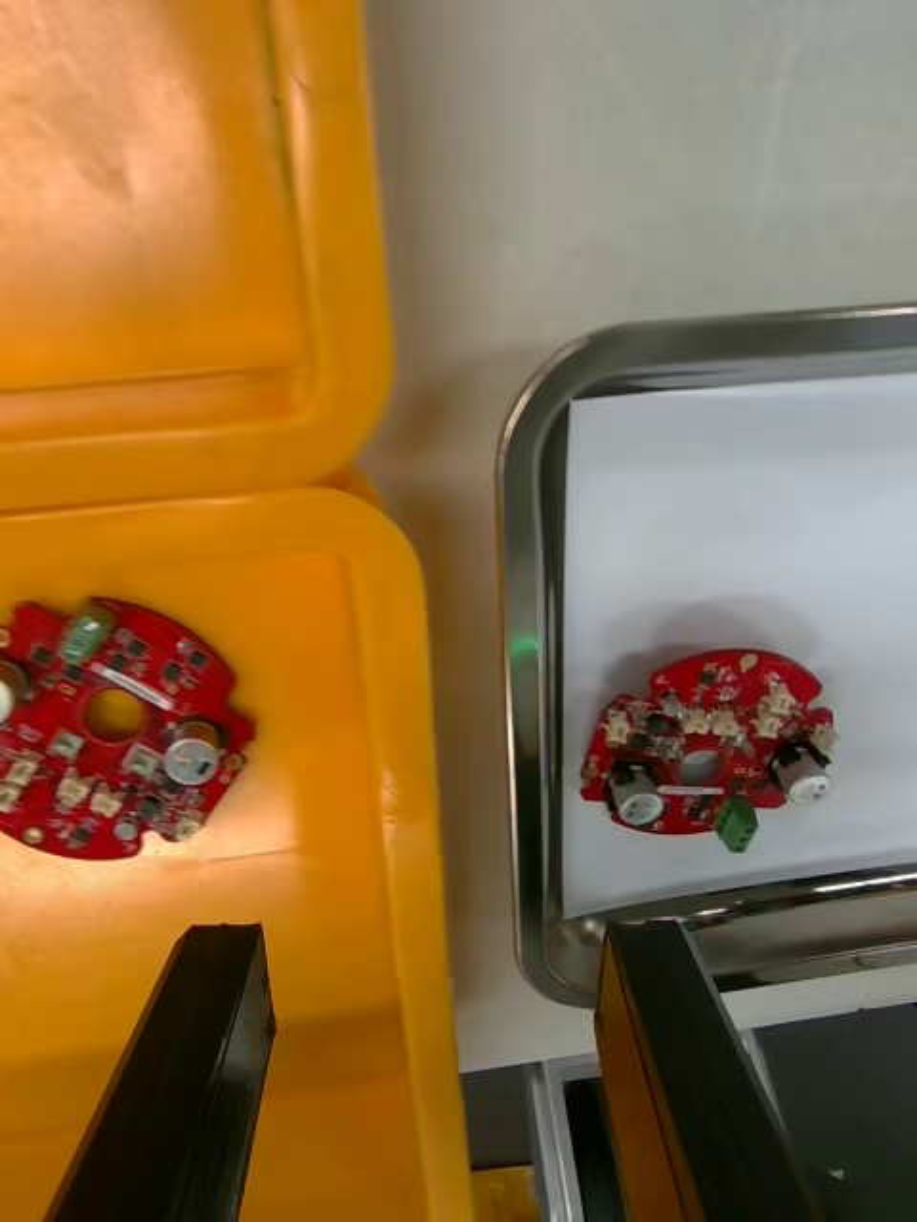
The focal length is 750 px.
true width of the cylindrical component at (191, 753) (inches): 0.7
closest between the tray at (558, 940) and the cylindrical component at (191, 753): cylindrical component
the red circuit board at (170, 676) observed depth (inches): 9.7
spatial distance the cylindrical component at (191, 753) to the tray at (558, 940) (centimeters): 16.5
